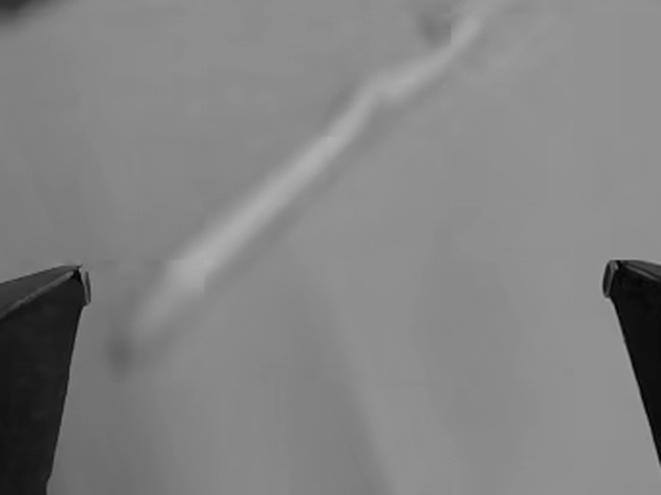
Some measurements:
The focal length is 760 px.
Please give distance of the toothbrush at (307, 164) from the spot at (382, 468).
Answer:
0.099 meters
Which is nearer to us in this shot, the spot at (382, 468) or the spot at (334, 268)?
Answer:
the spot at (382, 468)
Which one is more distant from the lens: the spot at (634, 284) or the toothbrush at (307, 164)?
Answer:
the toothbrush at (307, 164)
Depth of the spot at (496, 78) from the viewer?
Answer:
0.268 meters
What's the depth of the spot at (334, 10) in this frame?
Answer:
0.282 meters
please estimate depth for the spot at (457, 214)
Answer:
0.234 meters
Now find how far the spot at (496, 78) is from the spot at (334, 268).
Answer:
0.100 meters
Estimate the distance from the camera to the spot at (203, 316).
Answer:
0.208 meters
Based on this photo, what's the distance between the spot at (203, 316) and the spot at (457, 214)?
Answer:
0.083 meters
